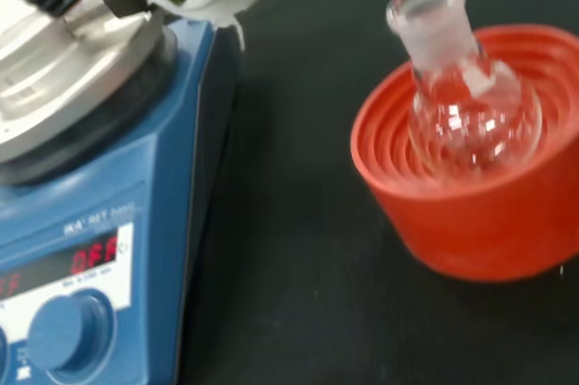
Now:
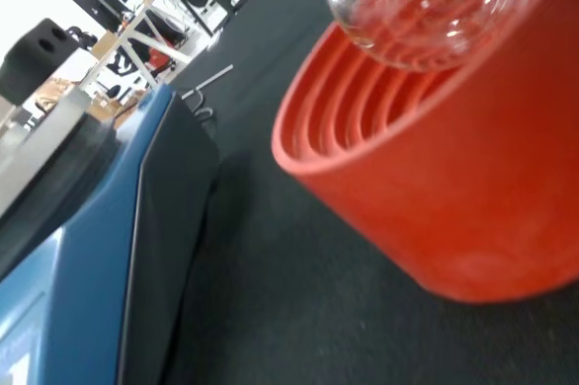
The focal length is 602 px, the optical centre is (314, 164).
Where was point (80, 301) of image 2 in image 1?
[166, 194]
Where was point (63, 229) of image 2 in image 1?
[155, 135]
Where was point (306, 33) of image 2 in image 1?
out of view
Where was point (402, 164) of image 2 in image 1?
[444, 208]
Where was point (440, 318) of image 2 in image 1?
[420, 277]
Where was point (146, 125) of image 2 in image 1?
[201, 48]
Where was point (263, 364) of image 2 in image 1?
[288, 268]
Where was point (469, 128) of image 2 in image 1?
[487, 204]
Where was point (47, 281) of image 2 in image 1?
[146, 175]
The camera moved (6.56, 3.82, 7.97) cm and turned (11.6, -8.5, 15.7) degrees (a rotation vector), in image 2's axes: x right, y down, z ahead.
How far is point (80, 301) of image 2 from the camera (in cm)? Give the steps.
Same point in image 1: (166, 194)
Lens distortion: small
Without the rotation = (166, 194) rotated by (-11.6, 8.5, -15.7) degrees = (284, 343)
Shift in x = 284 - 80 = 204 px
Pixels from centre = 284 - 314 = -30 px
Depth = (focal length * move right - pixels from centre * move ahead) / shift = (602 * 6.56 - (-30) * 7.97) / 204 = (3949.12 - (-239.1)) / 204 = 4188.22 / 204 = 20.5 cm
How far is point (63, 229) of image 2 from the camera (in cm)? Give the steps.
Same point in image 1: (155, 135)
Lens distortion: small
Without the rotation = (155, 135) rotated by (-11.6, 8.5, -15.7) degrees = (260, 287)
Shift in x = 260 - 63 = 197 px
Pixels from centre = 260 - 314 = -54 px
Depth = (focal length * move right - pixels from centre * move ahead) / shift = (602 * 6.56 - (-54) * 7.97) / 197 = (3949.12 - (-430.38)) / 197 = 4379.5 / 197 = 22.2 cm
